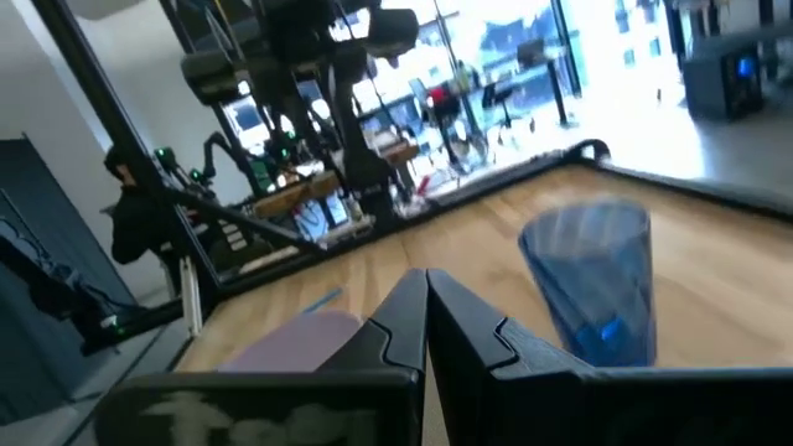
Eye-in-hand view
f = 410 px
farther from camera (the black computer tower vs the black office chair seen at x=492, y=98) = black office chair
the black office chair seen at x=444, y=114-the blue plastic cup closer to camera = blue plastic cup
